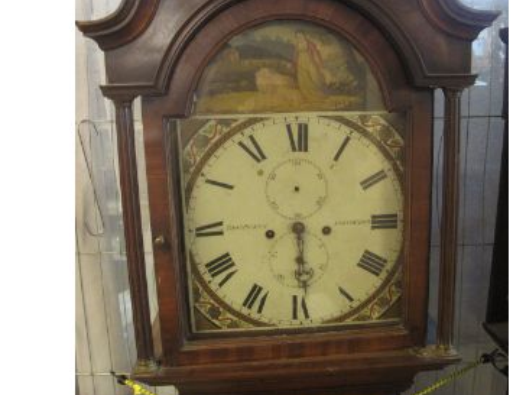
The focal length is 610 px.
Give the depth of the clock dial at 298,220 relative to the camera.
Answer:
Its depth is about 34.6 inches.
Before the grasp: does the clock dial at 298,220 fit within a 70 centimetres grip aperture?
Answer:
Yes.
